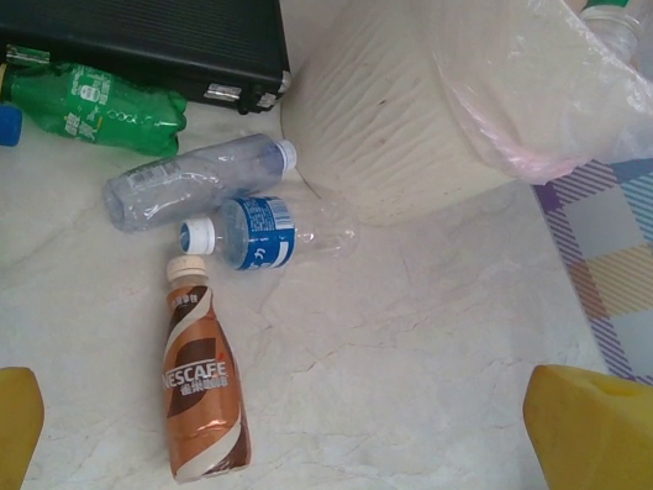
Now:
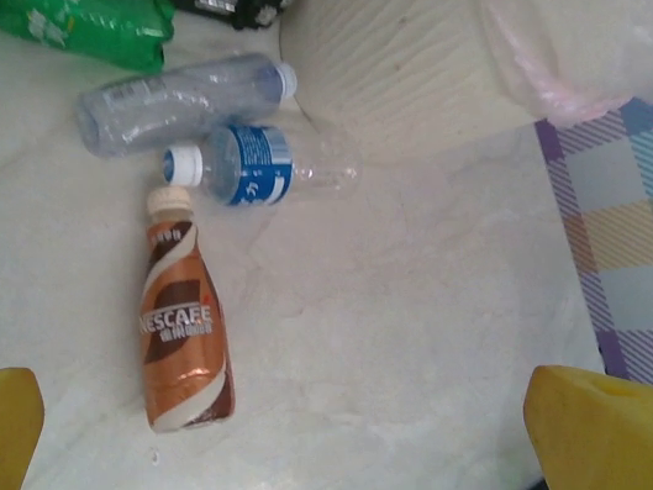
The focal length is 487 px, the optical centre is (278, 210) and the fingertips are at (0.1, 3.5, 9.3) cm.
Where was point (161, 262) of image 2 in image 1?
[180, 323]
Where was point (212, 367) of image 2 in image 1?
[228, 418]
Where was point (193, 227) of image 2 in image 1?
[208, 291]
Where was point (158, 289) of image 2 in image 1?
[178, 348]
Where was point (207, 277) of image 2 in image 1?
[222, 335]
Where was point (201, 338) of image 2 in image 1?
[218, 391]
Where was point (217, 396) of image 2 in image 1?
[234, 445]
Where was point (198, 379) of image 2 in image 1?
[215, 429]
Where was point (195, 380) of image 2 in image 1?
[213, 431]
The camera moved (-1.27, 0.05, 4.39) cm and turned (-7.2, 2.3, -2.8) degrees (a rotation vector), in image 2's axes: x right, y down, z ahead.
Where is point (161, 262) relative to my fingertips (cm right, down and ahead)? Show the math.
In image 1: (180, 323)
Lens distortion: small
Without the rotation = (180, 323) rotated by (7.2, -2.3, 2.8) degrees = (158, 255)
Parallax in y = 255 - 262 = -7 px, too small to triangulate
Depth ≈ 33.2 cm
Right of the camera = (x - centre x) * depth / focal length = (161 - 278) * 33.2 / 487 = -8.0 cm
Down from the camera = (y - centre y) * depth / focal length = (262 - 210) * 33.2 / 487 = 3.5 cm
Offset = (right, down, depth) - fingertips = (-8.0, 3.5, 33.2) - (0.1, 3.5, 9.3) = (-8.1, 0.0, 23.9) cm
Would closing now pinch that exact spot? no
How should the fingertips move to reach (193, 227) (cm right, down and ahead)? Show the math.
In image 1: (208, 291)
Lens distortion: small
Without the rotation = (208, 291) rotated by (7.2, -2.3, 2.8) degrees = (187, 225)
Parallax in x = 187 - 193 = -6 px, too small to triangulate
Depth ≈ 35.1 cm
Right of the camera = (x - centre x) * depth / focal length = (193 - 278) * 35.1 / 487 = -6.1 cm
Down from the camera = (y - centre y) * depth / focal length = (227 - 210) * 35.1 / 487 = 1.2 cm
Offset = (right, down, depth) - fingertips = (-6.1, 1.2, 35.1) - (0.1, 3.5, 9.3) = (-6.2, -2.3, 25.8) cm
Would closing now pinch that exact spot? no
